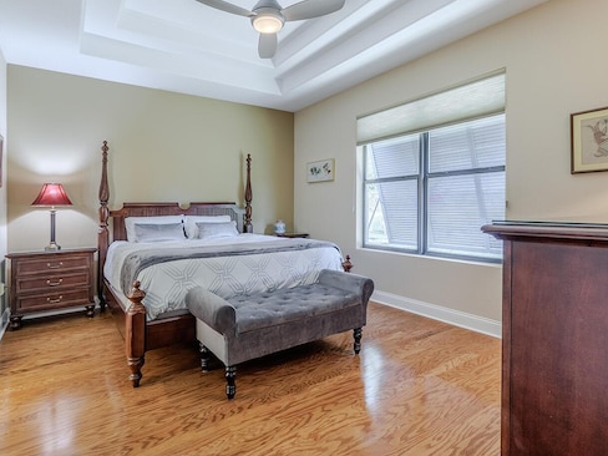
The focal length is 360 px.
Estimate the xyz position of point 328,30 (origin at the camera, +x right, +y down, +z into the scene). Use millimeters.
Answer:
(243, -2013, 3564)

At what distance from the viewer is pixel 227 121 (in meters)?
5.16

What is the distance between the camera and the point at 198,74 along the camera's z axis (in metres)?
4.22

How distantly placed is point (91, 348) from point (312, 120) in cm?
412

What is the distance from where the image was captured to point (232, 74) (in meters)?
4.50

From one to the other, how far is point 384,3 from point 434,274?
2687 millimetres

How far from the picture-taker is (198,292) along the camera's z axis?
8.20 ft

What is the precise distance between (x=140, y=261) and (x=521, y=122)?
10.9 ft

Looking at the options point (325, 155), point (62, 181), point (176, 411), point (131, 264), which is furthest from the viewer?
point (325, 155)

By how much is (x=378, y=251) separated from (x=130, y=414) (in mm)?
3248

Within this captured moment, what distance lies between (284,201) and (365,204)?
1.52 m

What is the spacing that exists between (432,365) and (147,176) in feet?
12.7

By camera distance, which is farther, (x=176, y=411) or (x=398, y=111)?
(x=398, y=111)

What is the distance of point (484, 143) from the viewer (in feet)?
11.5

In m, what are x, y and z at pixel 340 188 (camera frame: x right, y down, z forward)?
(0.50, -0.56, 4.98)

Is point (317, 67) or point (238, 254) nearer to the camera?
point (238, 254)

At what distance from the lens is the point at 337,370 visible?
2.62m

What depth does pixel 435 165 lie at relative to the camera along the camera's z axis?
3.94m

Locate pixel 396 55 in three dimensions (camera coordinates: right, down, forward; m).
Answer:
(0.98, -1.83, 3.74)

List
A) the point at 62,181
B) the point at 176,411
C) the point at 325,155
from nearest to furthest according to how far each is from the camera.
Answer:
the point at 176,411
the point at 62,181
the point at 325,155

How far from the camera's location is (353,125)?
4728mm

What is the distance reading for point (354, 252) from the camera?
4813 millimetres
